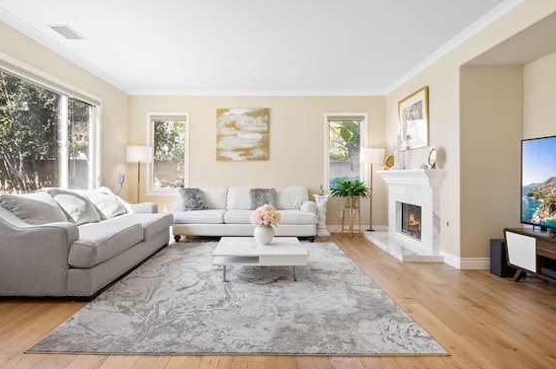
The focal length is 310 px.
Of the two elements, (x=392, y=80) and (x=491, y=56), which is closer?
(x=491, y=56)

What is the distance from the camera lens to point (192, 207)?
529 cm

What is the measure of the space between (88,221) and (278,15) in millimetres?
3107

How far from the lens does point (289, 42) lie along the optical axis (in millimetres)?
3670

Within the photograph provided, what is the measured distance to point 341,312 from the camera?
8.15 ft

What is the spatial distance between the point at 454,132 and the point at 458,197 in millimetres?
772

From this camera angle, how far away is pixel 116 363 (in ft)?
5.78

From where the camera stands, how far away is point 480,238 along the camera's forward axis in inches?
149

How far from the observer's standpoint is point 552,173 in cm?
300

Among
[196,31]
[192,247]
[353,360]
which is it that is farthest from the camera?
[192,247]

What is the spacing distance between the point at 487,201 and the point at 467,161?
53 centimetres

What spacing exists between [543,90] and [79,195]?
5359 millimetres

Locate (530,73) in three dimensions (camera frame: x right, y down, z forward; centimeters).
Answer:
(282, -125, 359)

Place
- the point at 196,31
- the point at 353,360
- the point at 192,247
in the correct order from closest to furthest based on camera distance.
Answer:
the point at 353,360, the point at 196,31, the point at 192,247

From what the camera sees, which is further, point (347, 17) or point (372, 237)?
point (372, 237)

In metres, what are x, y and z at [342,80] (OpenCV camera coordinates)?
(1.08, -1.76, 5.27)

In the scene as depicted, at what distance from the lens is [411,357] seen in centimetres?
191

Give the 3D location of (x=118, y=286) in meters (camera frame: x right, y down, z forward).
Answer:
(-1.54, 0.98, 2.96)

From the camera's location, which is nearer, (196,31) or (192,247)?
(196,31)

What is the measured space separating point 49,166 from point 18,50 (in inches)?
54.7

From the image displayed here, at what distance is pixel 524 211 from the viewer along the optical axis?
3316 millimetres

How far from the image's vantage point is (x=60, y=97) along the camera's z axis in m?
4.03

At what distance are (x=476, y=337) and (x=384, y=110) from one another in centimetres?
464
